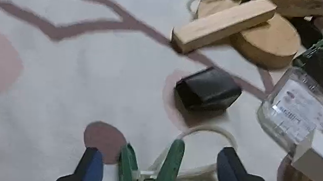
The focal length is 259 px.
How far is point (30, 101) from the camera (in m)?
0.128
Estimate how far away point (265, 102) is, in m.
0.168
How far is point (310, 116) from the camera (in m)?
0.173
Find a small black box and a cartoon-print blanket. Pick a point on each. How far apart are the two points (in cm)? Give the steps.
Small black box: at (206, 91), depth ~ 14.3 cm
Cartoon-print blanket: at (13, 11), depth ~ 15.9 cm
Offset in the image plane ~ 14.3 cm
Depth offset = 15.9 - 14.3 = 1.6 cm
Straight-line distance = sqrt(offset in the image plane**2 + depth offset**2) = sqrt(14.3**2 + 1.6**2) = 14.4 cm
